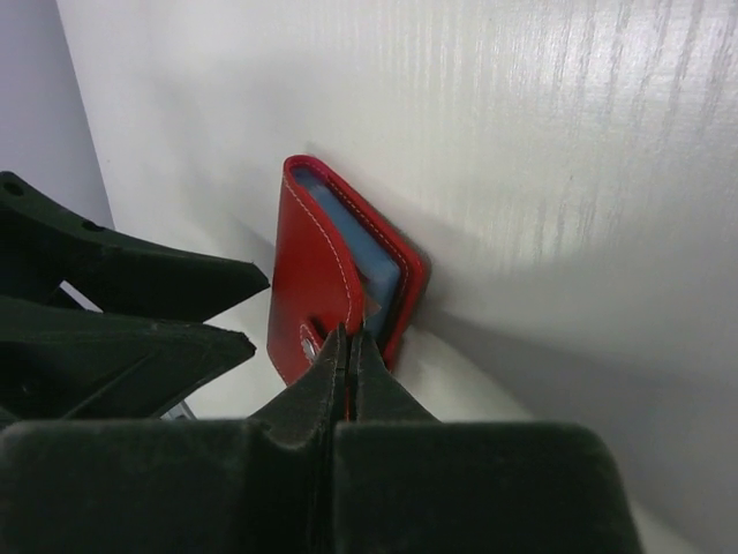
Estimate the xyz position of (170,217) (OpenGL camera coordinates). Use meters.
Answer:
(-0.163, 0.050, -0.365)

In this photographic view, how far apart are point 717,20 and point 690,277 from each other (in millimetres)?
44

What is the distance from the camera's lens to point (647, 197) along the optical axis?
0.09 meters

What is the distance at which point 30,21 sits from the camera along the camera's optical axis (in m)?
0.51

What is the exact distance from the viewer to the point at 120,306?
0.21 metres

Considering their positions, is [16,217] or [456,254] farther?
[16,217]

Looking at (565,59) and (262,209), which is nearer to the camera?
(565,59)

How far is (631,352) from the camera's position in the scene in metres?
0.10

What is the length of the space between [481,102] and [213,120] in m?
0.18

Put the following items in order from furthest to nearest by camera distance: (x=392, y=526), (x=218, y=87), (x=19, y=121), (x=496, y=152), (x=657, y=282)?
(x=19, y=121), (x=218, y=87), (x=496, y=152), (x=657, y=282), (x=392, y=526)

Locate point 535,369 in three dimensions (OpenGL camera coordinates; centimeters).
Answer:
(4.4, -2.4, -12.2)

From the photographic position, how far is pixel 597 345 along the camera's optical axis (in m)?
0.11

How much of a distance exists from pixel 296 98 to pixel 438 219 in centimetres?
8.2

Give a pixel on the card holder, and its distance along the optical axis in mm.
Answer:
[323,283], 156 mm

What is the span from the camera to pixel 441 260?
0.14m

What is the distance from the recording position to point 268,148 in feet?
0.67

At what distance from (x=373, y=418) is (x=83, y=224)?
0.19 metres

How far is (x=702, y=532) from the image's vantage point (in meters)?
0.10
